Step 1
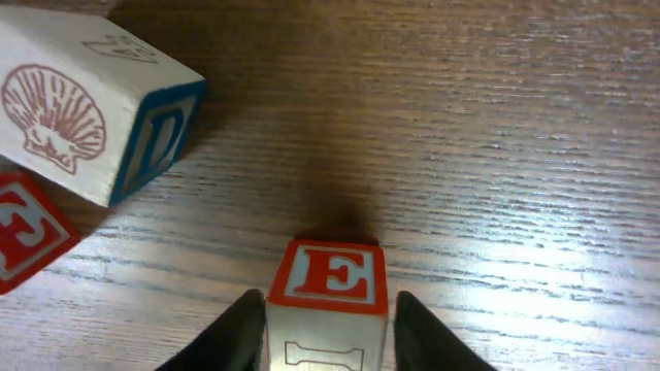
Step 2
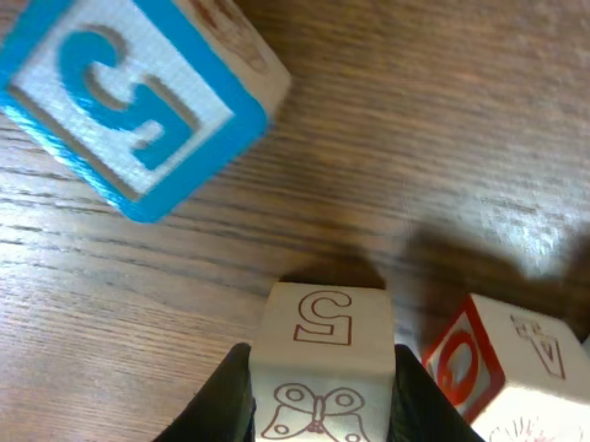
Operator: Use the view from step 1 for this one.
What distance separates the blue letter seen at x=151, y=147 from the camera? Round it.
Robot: 8 centimeters
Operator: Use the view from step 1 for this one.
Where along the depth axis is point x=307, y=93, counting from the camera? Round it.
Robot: 9 centimeters
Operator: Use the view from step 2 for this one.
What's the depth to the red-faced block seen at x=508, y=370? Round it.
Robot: 8 centimeters
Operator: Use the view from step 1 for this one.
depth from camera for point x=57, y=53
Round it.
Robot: 6 centimeters
